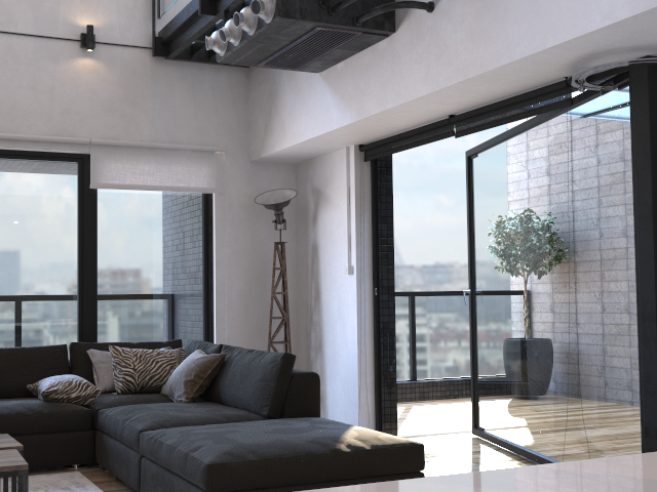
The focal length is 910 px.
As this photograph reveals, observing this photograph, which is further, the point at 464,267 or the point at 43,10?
the point at 464,267

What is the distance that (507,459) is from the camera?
5.65 m

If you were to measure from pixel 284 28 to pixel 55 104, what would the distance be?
7.39 ft

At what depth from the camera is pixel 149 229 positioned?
6811 millimetres

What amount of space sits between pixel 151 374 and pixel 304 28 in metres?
2.37

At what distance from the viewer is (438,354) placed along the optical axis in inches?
359

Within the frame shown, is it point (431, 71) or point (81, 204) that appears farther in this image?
point (81, 204)

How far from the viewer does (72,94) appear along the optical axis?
6525 mm

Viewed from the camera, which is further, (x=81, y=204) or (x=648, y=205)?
(x=81, y=204)

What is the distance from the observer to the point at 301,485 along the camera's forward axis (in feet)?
12.1

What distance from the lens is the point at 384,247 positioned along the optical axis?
6.48 metres

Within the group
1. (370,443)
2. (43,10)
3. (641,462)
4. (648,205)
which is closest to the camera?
(641,462)

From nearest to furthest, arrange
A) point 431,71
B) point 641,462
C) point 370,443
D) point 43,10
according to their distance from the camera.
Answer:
point 641,462 < point 370,443 < point 431,71 < point 43,10

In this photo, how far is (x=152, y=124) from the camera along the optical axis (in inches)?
267

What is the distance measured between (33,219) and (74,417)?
1.82 metres

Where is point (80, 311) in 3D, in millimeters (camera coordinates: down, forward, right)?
(472, 6526, -1794)

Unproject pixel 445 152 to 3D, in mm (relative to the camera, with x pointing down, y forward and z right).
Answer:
(-4606, 44875, 5700)

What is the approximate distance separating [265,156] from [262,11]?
6.77 ft

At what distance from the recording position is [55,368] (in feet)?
19.2

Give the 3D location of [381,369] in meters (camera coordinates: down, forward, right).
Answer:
(0.87, 6.41, 0.37)

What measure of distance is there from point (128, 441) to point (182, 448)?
82 cm

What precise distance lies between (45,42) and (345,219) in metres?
2.50

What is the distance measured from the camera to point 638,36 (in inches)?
152
